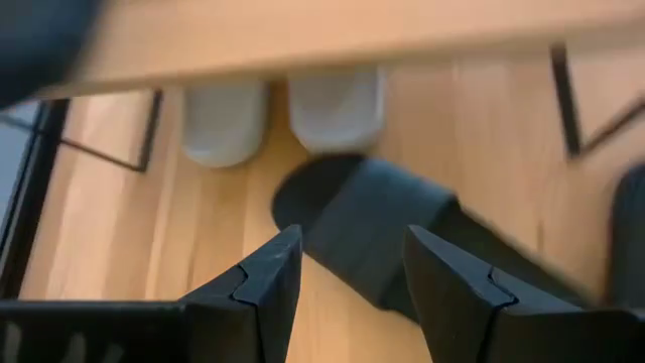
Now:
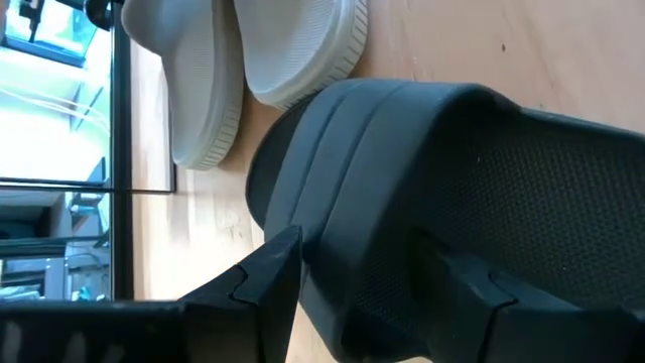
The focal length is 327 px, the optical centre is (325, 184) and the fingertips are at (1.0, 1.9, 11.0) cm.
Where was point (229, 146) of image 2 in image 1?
[241, 160]
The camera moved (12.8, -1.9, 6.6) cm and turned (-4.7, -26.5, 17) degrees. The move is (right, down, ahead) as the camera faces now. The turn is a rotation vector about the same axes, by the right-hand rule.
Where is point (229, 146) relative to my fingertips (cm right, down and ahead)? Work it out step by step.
In image 1: (241, 160)
Lens distortion: small
Corrected for the turn = (241, 160) rotated by (4.7, 26.5, -17) degrees = (385, 136)
Parallax in x = 385 − 229 = 156 px
Pixels from centre = 385 − 325 = 60 px
Depth = (focal length × move right − pixels from centre × move ahead) ÷ parallax = (327 × 12.8 − 60 × 6.6) ÷ 156 = (4185.6 − 396) ÷ 156 = 3789.6 ÷ 156 = 24.3 cm
Right of the camera = (x − centre x) × depth ÷ focal length = (229 − 325) × 24.3 ÷ 327 = -7.1 cm
Down from the camera = (y − centre y) × depth ÷ focal length = (146 − 184) × 24.3 ÷ 327 = -2.8 cm
From the fingertips = (right, down, depth) − fingertips = (-7.1, -2.8, 24.3) − (1.0, 1.9, 11.0) = (-8.1, -4.7, 13.3) cm
Between the fingers? no
